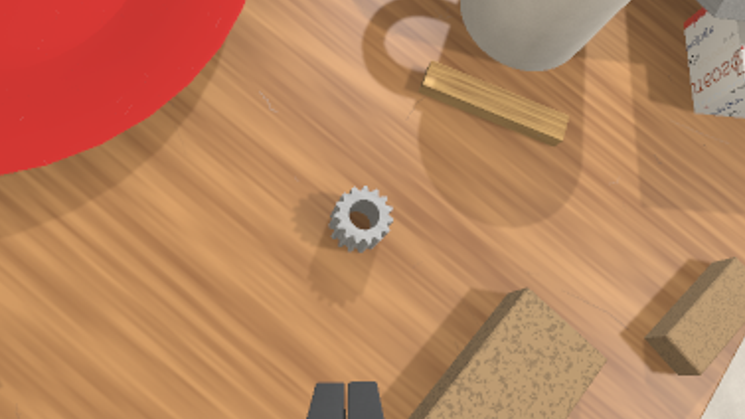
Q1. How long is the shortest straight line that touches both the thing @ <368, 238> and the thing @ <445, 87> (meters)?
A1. 0.06 m

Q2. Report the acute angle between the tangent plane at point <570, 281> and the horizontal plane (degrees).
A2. 0°

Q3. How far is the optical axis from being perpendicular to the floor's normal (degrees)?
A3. 72°

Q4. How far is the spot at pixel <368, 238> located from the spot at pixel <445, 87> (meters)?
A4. 0.09 m

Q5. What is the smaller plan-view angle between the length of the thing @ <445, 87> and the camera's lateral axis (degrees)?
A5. 19°

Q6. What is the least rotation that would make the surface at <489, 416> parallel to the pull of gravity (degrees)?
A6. 90°

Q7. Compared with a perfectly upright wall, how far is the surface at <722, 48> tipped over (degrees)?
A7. 0°

